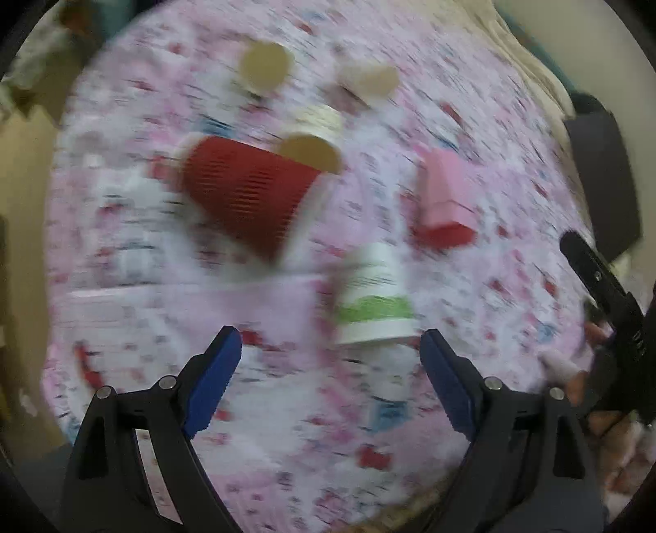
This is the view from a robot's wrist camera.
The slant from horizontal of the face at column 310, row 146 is 67 degrees.
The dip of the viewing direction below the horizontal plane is 69 degrees.
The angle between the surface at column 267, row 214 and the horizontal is 42 degrees.
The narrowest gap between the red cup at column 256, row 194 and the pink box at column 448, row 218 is 13.4cm.
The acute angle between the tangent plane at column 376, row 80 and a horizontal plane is 75 degrees.
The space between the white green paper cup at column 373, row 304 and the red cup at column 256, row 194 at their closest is 5.5cm.
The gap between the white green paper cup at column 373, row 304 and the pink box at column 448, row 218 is 7.0cm.
